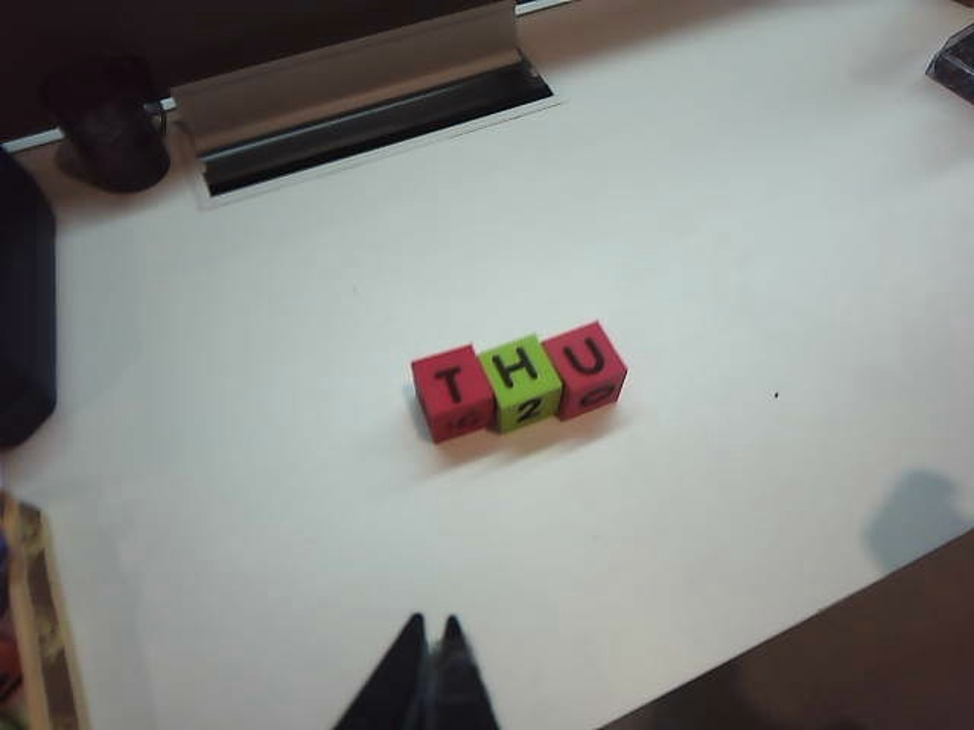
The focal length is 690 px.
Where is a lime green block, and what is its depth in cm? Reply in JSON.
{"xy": [522, 376], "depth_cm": 51.9}
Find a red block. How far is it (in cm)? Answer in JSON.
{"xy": [589, 365], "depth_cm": 52.4}
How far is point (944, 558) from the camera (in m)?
0.508
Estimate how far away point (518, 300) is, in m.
0.617
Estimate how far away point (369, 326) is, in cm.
60.1
